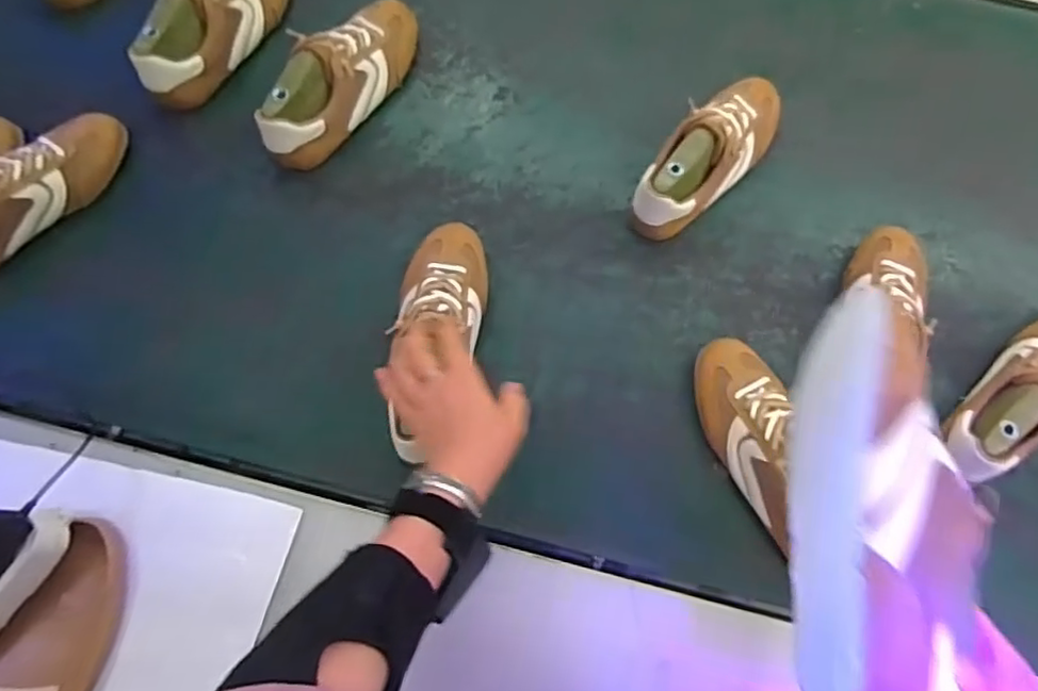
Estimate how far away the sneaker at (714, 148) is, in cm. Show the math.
Opposite edges: (633, 224), (776, 87)
True size across the line of sight ≈ 22.4 cm
Size in the image = sqrt((776 - 633)^2 + (224 - 87)^2) = 198 px
Focal length ≈ 660 px
Depth = focal length * true size / size in the image = 660 * 22.4 / 198 = 74.7 cm
